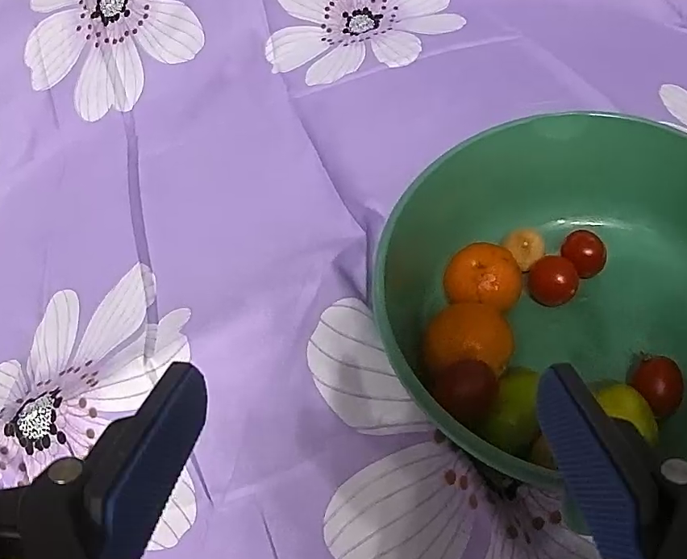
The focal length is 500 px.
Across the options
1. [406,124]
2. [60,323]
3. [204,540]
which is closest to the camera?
[204,540]

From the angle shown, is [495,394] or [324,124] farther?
[324,124]

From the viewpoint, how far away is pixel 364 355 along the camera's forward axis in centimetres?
24.3

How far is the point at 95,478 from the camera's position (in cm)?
7.4

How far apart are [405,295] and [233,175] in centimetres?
22.8

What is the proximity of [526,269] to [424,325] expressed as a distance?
7.6 cm

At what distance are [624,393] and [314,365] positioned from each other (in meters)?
0.15

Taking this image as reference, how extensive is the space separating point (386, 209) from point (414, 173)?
1.65 inches

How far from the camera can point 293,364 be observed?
264mm

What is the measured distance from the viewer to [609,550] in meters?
0.07

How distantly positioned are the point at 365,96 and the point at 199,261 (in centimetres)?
21.6

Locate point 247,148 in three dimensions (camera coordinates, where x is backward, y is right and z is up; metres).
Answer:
(-0.418, -0.085, 0.114)

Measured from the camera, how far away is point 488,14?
0.51m

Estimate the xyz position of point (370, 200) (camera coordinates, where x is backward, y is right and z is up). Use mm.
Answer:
(-340, 19, 55)

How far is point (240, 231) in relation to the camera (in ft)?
1.17

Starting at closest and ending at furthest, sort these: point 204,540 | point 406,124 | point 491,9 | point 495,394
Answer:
point 495,394 < point 204,540 < point 406,124 < point 491,9

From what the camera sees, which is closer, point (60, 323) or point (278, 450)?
point (278, 450)

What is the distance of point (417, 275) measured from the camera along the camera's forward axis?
24.9cm

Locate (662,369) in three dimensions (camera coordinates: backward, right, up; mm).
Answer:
(-200, 152, -47)

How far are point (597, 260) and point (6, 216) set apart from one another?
1.854 ft

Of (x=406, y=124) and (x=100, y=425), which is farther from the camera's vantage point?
(x=406, y=124)

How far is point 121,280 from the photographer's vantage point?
1.179 feet

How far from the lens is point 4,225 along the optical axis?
450mm
